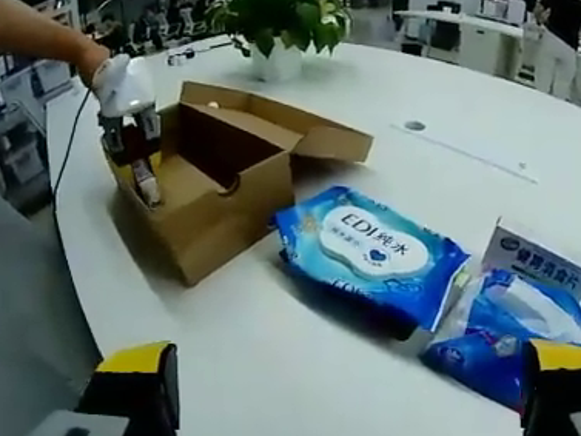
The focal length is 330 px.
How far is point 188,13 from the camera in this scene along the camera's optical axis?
5.30 meters

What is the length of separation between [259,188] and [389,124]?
1.151 feet

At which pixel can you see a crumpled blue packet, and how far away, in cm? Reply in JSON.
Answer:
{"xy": [507, 327], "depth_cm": 18.5}

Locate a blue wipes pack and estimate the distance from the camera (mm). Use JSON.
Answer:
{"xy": [372, 248], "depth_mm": 284}

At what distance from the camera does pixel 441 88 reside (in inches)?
28.45

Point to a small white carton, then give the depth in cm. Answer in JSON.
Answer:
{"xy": [541, 261], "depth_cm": 22.9}

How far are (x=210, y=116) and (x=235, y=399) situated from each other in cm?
36.5

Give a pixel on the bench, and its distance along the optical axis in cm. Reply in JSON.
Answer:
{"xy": [362, 427], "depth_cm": 20.2}

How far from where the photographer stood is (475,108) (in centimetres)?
61.4

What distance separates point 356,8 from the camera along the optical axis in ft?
16.54

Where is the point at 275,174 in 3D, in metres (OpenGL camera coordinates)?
(-0.017, 0.045, -0.339)

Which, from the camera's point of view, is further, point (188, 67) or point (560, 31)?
point (560, 31)

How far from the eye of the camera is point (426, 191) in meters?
0.41

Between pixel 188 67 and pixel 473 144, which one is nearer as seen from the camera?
pixel 473 144

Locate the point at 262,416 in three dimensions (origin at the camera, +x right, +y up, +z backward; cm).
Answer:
(-2.8, -15.4, -21.9)

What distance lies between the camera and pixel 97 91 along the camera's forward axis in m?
0.33

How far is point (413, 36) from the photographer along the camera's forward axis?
3.88 metres

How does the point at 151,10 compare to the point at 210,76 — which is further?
the point at 151,10

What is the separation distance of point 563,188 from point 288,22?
0.69 metres

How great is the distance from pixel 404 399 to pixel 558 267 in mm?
182

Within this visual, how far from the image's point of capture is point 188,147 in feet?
1.75

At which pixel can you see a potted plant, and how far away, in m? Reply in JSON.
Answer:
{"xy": [276, 19], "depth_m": 0.685}
